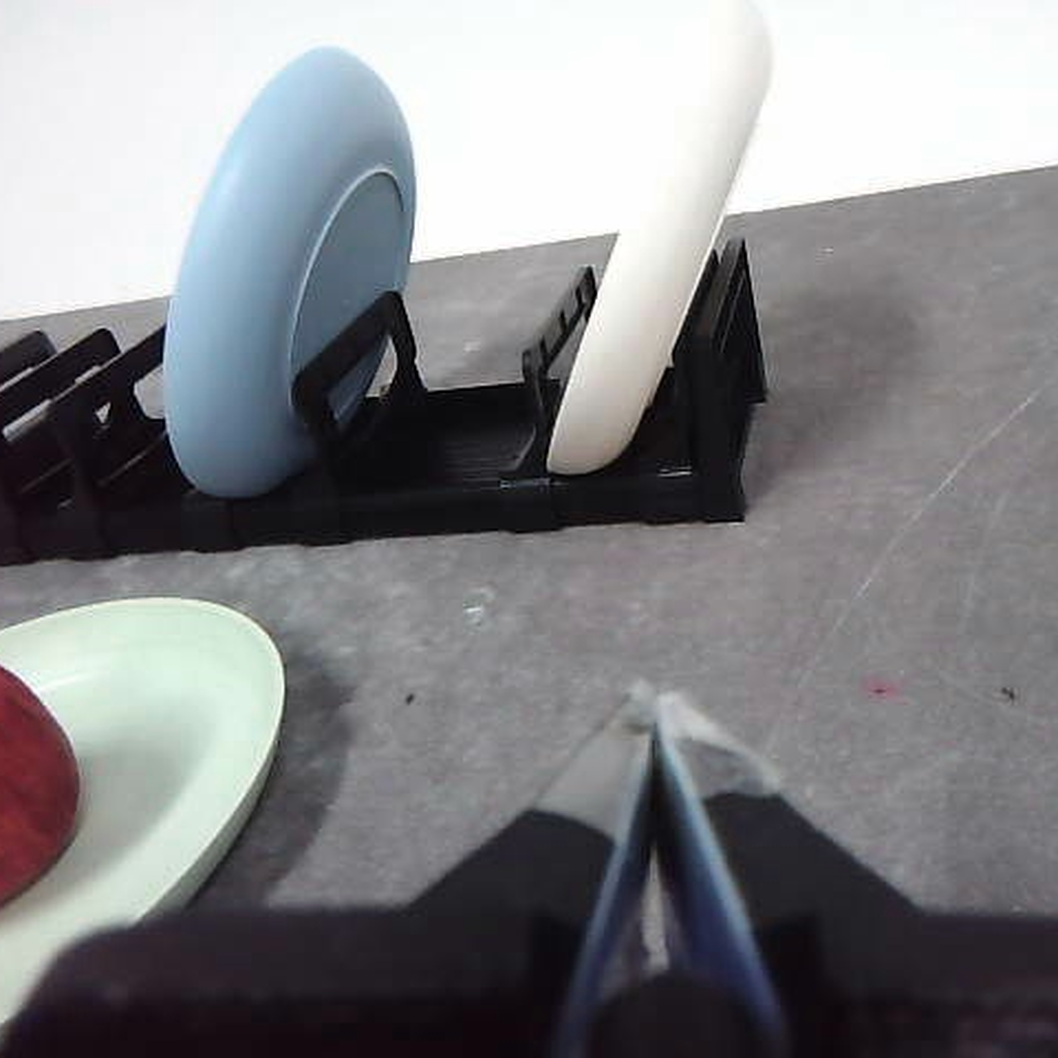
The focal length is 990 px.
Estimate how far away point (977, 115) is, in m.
0.686
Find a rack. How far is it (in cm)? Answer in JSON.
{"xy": [102, 452], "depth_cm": 46.9}
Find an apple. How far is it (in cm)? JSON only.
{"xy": [5, 761], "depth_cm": 27.7}
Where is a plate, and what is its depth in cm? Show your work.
Position in the image: (303, 225)
Edge pixels: (195, 485), (375, 75)
Size in the image = √((375 - 195)² + (485 - 75)²) = 448 px
Actual size ≈ 17.9 cm
Depth = focal length × actual size / size in the image = 990 × 17.9 / 448 = 39.6 cm
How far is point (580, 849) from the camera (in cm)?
8.8
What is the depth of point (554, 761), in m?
0.305
